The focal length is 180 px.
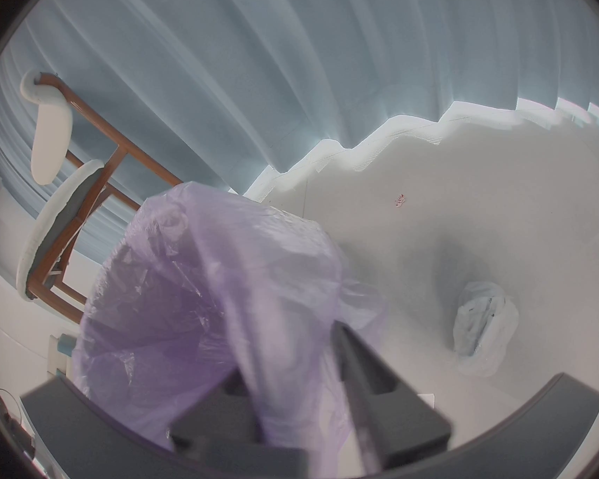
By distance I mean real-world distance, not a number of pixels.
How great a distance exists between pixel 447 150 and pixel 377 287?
342mm

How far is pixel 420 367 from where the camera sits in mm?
169

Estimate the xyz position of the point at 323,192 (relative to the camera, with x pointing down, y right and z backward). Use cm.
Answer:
(-11.5, 5.8, -43.4)

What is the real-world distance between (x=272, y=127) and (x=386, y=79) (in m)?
0.30

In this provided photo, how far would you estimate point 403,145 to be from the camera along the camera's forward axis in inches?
14.67

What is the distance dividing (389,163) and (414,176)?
0.07 metres

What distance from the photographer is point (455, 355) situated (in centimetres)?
15.3

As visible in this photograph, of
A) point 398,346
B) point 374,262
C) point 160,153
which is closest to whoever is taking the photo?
point 398,346

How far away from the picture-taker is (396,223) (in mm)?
290

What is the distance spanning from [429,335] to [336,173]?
0.41m

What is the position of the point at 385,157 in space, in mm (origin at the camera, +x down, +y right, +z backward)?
(-200, 208, -384)

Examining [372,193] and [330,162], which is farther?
[330,162]

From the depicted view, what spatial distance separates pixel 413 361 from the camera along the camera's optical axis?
0.18 meters

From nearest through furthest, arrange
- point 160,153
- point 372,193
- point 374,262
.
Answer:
1. point 374,262
2. point 372,193
3. point 160,153

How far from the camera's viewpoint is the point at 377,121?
0.39 meters

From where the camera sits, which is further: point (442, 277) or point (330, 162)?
point (330, 162)

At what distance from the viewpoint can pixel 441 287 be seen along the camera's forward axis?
203mm

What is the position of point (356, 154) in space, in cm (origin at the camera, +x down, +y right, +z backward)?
(-23.0, 15.2, -44.6)

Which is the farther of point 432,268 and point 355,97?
point 355,97

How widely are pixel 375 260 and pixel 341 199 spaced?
0.17 metres

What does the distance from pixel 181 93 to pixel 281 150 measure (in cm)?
32.0

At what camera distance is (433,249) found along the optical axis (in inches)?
9.16

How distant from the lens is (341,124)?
14.14 inches
